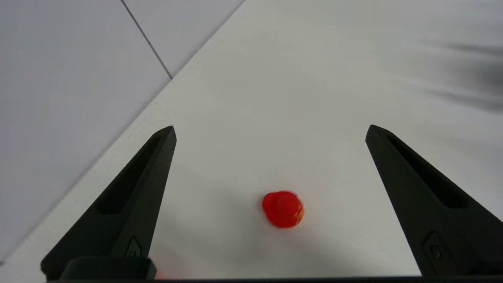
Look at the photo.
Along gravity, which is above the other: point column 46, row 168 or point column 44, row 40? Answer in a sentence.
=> It's point column 44, row 40.
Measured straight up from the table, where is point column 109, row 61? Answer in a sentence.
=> Its height is 10.7 cm.
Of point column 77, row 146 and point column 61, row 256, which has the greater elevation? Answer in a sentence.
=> It's point column 61, row 256.
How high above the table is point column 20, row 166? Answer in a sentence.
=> Its height is 8.3 cm.
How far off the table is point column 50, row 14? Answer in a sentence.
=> It's 20.0 cm up.
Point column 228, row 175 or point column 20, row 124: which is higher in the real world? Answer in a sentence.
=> It's point column 20, row 124.
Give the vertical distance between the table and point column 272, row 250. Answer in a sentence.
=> It's 0.0 cm up.
